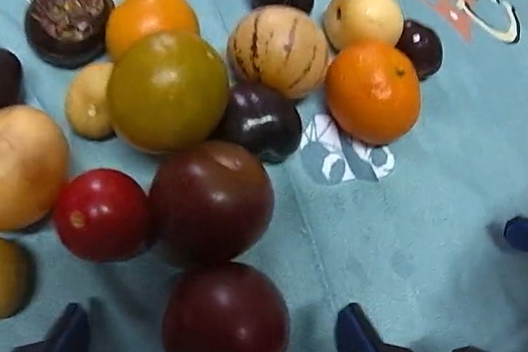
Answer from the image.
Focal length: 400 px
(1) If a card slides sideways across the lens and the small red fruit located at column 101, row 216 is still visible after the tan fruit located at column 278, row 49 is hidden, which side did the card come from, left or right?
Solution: Right.
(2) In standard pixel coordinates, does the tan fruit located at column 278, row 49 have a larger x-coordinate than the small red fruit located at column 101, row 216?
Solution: Yes.
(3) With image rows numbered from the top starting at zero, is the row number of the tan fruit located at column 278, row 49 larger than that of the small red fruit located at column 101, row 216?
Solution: No.
